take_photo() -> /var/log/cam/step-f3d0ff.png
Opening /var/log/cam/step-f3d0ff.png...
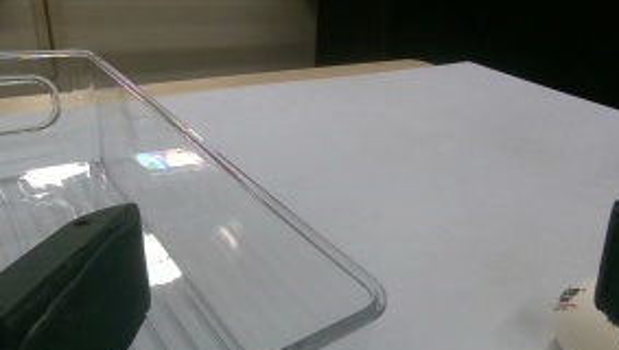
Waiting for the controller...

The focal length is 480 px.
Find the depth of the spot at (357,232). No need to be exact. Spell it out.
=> Two hundred seventy-six millimetres
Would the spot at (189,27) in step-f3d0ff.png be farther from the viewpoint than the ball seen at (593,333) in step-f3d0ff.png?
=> Yes
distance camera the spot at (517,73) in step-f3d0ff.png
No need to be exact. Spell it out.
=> Eight hundred ninety-nine millimetres
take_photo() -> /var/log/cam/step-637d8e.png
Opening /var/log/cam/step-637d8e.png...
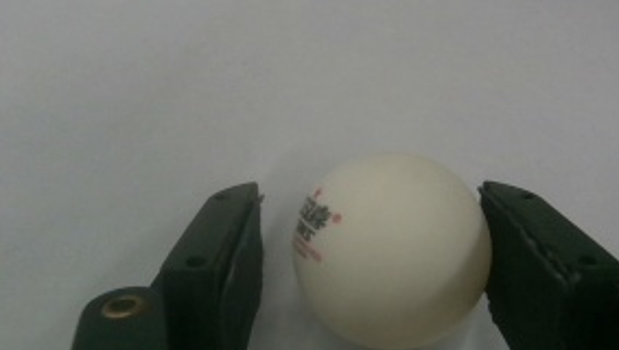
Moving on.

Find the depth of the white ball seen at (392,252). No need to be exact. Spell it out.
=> Seventy millimetres
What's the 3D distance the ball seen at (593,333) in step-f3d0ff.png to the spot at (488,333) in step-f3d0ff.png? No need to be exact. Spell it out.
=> Forty-five millimetres
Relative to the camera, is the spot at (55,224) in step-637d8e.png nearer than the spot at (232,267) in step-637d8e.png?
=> No
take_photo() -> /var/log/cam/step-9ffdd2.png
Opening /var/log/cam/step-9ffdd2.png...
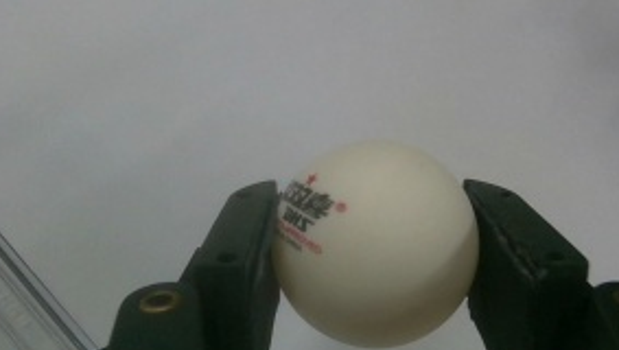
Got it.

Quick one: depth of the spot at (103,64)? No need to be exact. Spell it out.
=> Two hundred forty-nine millimetres
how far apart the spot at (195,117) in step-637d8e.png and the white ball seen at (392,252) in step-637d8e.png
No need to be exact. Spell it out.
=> Eighty-five millimetres
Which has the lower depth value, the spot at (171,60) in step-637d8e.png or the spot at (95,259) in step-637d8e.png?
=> The spot at (95,259) in step-637d8e.png
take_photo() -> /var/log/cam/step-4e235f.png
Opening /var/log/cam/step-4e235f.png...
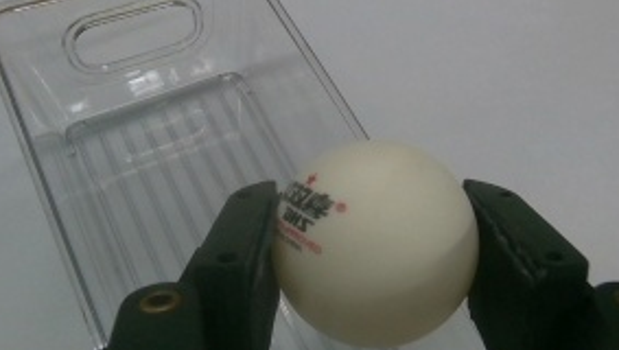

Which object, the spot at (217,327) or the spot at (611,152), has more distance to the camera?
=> The spot at (611,152)
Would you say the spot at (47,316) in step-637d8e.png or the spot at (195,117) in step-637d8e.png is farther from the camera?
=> The spot at (195,117) in step-637d8e.png
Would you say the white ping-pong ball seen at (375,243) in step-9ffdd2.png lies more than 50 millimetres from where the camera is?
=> Yes
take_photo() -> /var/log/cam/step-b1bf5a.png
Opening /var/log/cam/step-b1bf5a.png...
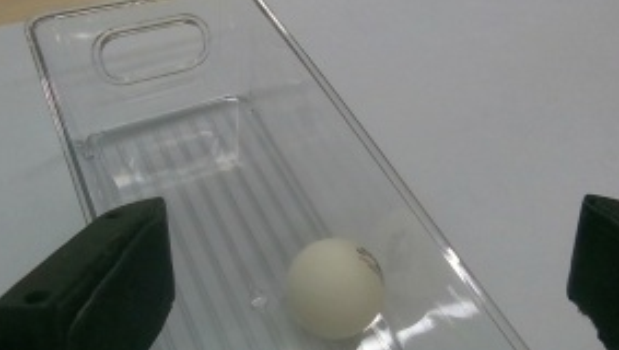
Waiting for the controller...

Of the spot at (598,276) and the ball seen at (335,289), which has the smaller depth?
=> The spot at (598,276)
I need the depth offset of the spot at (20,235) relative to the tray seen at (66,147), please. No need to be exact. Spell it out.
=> Fifty-four millimetres
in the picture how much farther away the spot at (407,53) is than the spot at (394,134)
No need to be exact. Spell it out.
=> Forty-seven millimetres
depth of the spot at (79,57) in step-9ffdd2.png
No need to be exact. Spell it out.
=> Two hundred forty-eight millimetres
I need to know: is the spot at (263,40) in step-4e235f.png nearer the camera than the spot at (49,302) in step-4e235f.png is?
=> No
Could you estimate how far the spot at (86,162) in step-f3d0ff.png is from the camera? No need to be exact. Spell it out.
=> Three hundred twelve millimetres
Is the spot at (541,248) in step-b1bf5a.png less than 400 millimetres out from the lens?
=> Yes
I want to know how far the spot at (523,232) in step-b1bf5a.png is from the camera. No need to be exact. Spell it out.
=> Two hundred forty-eight millimetres
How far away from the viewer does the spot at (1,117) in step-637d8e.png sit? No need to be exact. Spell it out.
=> One hundred thirty millimetres
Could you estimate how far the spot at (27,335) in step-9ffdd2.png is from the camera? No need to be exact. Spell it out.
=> One hundred eighty millimetres
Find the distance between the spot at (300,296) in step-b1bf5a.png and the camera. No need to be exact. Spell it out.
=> One hundred eighty-five millimetres
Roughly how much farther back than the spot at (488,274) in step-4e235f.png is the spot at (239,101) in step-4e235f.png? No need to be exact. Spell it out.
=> One hundred sixty-four millimetres
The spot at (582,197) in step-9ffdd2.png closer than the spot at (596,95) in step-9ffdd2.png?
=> Yes
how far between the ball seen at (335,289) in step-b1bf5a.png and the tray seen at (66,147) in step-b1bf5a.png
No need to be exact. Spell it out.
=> One hundred eight millimetres
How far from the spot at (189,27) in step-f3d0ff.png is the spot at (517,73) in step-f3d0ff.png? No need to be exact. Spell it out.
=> One thousand one hundred twenty millimetres
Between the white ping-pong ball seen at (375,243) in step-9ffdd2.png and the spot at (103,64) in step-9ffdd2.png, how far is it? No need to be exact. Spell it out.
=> Two hundred twenty-three millimetres
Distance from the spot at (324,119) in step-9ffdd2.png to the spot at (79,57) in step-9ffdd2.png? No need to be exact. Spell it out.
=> One hundred thirty millimetres
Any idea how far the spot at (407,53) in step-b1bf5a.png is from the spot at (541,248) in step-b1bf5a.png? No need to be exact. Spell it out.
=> One hundred fifty-eight millimetres
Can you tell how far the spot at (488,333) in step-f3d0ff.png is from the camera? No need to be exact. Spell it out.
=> Two hundred thirteen millimetres
